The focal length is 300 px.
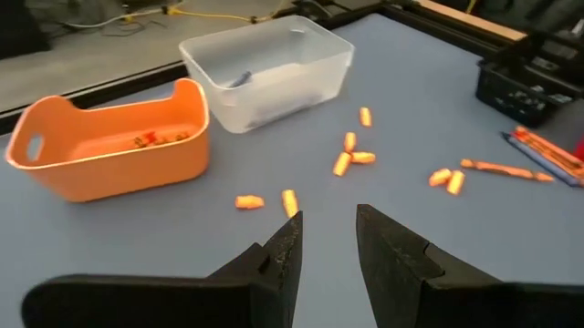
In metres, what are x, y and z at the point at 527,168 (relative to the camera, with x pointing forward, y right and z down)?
(0.324, 0.258, 0.002)

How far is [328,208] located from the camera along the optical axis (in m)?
0.28

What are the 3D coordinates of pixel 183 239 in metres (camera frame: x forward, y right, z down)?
(0.250, -0.094, 0.062)

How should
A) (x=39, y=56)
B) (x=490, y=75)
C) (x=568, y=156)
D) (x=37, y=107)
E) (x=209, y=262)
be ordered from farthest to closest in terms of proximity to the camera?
1. (x=39, y=56)
2. (x=490, y=75)
3. (x=568, y=156)
4. (x=37, y=107)
5. (x=209, y=262)

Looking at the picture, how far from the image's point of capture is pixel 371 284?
8.6 cm

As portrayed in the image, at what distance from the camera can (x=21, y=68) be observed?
6.491ft

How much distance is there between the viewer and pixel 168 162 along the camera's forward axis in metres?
0.26

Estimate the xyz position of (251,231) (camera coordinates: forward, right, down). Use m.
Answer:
(0.258, -0.038, 0.057)

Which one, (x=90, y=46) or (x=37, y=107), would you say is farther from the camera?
(x=90, y=46)

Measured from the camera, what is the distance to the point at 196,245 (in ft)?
0.81

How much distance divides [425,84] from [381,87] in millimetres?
70

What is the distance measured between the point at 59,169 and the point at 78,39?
9.040 feet

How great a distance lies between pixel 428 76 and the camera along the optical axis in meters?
0.45

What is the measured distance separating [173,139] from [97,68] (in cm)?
219.4

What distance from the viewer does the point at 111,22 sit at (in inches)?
99.85

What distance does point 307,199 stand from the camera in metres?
0.28

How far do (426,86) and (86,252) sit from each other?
45.1 cm

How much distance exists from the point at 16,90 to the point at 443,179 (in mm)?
2448

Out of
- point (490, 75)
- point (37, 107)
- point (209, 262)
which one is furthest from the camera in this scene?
point (490, 75)

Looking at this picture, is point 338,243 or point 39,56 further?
point 39,56

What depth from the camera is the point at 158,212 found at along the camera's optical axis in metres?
0.27

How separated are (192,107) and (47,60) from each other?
248.4 centimetres
